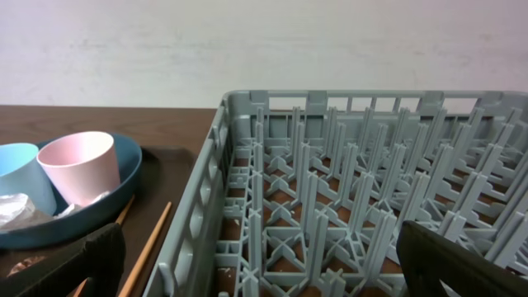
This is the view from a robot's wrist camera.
1. does the gripper need to shift right to line up with the pinkish-white cup located at [76, 148]
Reply YES or NO.
NO.
2. Guess how far the light blue cup located at [25, 178] is from the lens. Measure in centimeters.
27.5cm.
3. how far left-right is the light blue cup located at [25, 178] relative to the hand
Measure in centimeters.
Left: 24.7cm.
4. Estimate the distance between the camera and the pinkish-white cup located at [76, 148]. Measure in centimeters.
31.9cm.
